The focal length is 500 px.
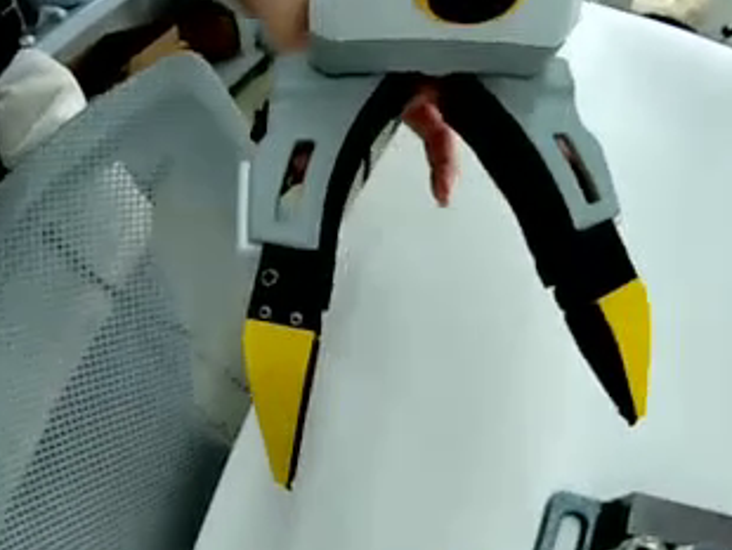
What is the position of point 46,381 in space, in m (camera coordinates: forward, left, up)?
(0.213, 0.164, -0.045)

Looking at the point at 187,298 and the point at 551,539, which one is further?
the point at 187,298

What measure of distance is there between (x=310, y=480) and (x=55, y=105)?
241 mm

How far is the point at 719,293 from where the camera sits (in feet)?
0.911

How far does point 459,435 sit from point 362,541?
73mm

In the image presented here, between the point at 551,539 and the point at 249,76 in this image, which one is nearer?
the point at 551,539

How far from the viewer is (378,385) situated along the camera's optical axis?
10.42 inches

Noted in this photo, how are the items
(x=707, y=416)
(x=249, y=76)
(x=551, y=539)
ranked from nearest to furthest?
(x=551, y=539) < (x=707, y=416) < (x=249, y=76)

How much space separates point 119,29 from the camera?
1.368 m

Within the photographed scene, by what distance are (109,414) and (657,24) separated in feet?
2.458

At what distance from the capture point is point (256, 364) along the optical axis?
0.476 feet

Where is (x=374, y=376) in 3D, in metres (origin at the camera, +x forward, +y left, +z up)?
(0.268, -0.004, -0.055)

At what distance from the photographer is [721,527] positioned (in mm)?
155

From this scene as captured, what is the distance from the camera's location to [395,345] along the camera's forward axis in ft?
0.914

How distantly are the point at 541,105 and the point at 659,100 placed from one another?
1.228 ft

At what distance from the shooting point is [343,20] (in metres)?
0.122

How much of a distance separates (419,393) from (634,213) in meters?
0.209

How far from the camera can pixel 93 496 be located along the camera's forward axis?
0.220 m

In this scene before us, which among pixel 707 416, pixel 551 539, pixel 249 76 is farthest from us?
pixel 249 76

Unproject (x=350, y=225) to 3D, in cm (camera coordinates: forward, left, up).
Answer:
(34.0, 1.1, 3.4)

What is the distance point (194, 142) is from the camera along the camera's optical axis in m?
0.265

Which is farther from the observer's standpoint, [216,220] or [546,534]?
[216,220]

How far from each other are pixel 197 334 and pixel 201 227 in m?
0.063
